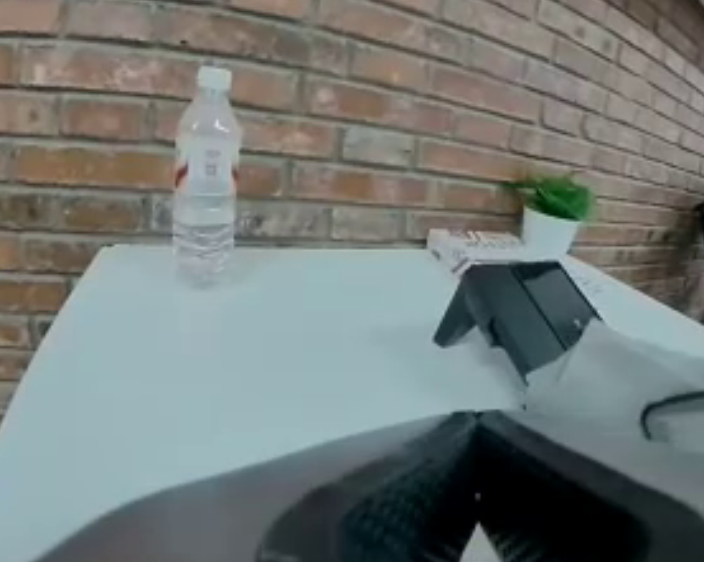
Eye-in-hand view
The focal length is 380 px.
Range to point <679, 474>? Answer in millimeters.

About 54 millimeters

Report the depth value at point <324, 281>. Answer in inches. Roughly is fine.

About 20 inches

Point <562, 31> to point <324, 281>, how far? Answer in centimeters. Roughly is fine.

About 60 centimeters

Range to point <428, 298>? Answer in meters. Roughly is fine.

About 0.48 meters

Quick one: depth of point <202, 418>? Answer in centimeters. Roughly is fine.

About 27 centimeters

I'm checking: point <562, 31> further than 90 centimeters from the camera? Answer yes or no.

No

